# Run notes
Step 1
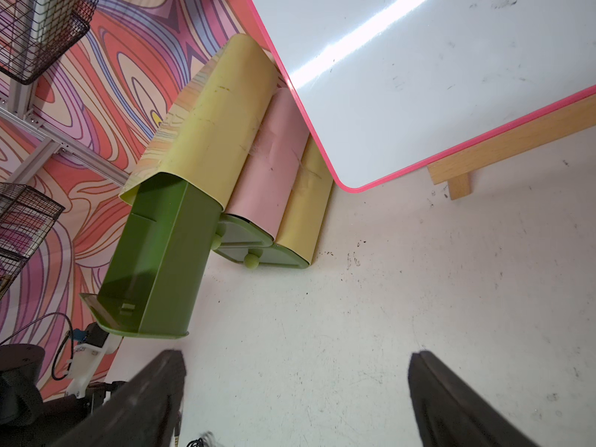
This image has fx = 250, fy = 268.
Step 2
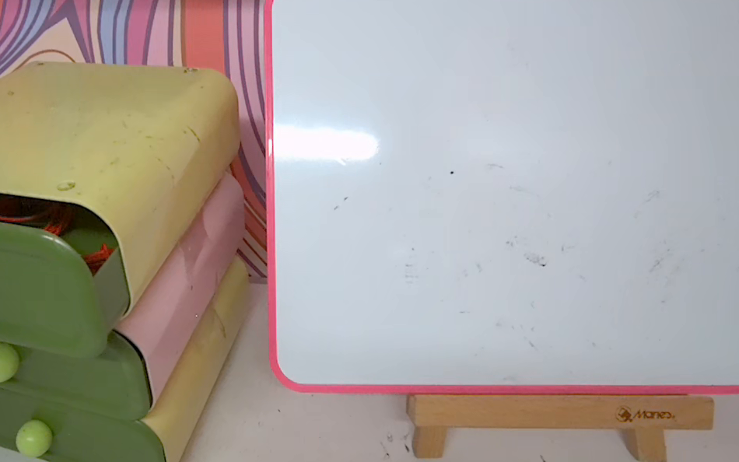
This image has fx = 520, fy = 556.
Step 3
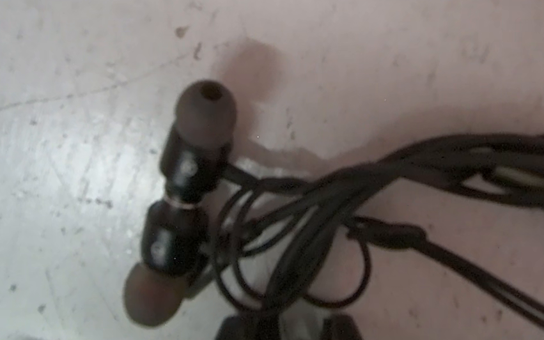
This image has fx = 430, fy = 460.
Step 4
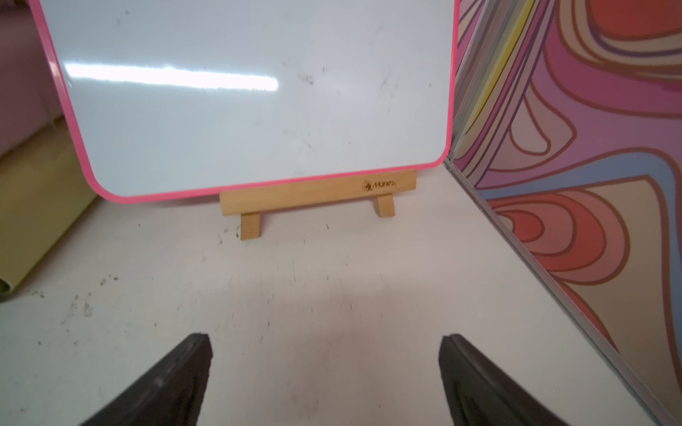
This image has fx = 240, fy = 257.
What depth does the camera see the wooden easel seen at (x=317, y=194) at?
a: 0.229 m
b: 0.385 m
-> a
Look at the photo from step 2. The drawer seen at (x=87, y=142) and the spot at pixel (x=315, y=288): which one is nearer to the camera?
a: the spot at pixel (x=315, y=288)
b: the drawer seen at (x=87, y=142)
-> b
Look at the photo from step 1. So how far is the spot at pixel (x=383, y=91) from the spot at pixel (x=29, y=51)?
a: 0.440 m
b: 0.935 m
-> a
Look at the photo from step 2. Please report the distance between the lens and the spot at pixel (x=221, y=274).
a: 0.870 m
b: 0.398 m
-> b
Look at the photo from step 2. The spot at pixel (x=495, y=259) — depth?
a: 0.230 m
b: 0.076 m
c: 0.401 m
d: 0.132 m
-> c
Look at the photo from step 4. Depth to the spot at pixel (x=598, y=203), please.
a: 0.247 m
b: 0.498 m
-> a
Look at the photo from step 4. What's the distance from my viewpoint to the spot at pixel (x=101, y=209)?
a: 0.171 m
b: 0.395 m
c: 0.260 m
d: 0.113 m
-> c
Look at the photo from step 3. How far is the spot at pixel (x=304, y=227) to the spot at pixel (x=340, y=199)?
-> 0.010 m
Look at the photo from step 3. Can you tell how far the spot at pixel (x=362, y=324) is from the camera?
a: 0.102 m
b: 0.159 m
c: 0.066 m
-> a
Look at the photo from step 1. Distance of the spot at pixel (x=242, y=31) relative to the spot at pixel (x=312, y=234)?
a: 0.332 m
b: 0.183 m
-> a
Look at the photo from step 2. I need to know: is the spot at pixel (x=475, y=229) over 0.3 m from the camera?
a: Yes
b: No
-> a
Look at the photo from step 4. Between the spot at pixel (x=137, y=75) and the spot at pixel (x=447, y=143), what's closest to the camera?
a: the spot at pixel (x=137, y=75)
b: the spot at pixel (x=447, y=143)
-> a
